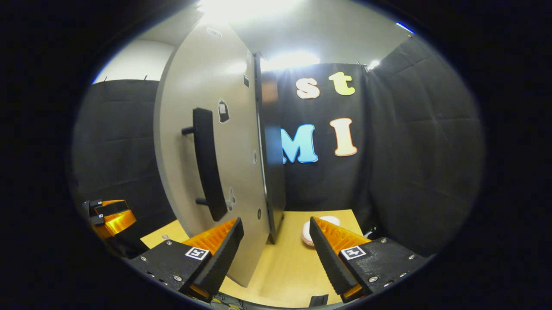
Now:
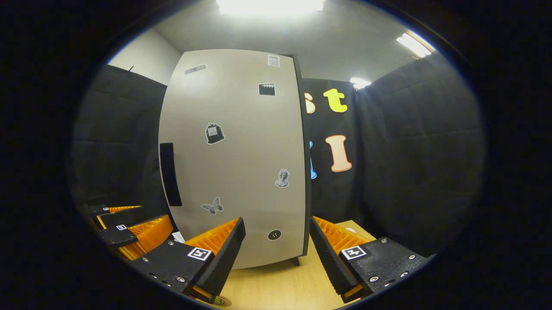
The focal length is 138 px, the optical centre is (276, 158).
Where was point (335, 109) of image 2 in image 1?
[341, 92]
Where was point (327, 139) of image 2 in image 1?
[331, 122]
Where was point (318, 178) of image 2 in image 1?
[319, 162]
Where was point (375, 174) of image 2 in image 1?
[382, 160]
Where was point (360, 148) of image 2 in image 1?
[367, 132]
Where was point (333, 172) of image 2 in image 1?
[336, 157]
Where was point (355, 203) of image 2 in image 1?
[360, 190]
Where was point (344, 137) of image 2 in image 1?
[350, 120]
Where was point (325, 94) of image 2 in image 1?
[330, 77]
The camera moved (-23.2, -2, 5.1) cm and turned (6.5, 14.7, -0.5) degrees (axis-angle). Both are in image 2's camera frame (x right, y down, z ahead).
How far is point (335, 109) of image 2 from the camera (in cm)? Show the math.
Same point in image 1: (341, 92)
Lens distortion: too large to triangulate
Depth ≈ 106.3 cm
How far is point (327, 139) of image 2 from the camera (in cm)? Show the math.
Same point in image 1: (331, 122)
Lens distortion: too large to triangulate
Depth ≈ 100.5 cm
